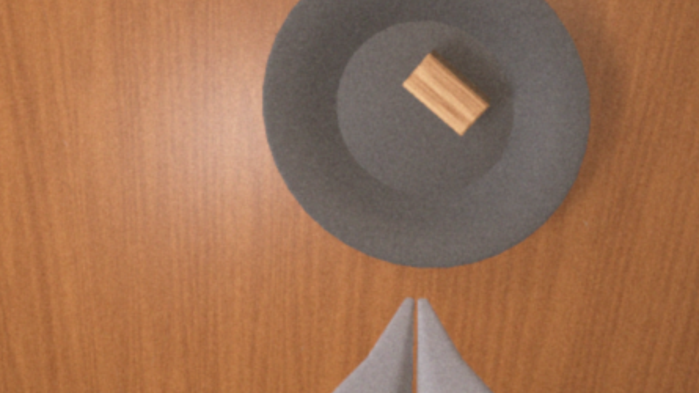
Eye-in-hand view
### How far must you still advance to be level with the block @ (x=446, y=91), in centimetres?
19

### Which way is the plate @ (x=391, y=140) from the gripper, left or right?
left

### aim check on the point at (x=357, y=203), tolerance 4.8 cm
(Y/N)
N

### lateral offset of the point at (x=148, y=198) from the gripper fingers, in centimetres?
18 left

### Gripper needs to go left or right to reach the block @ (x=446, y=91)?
right

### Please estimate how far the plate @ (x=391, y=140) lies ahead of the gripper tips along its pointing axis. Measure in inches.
8

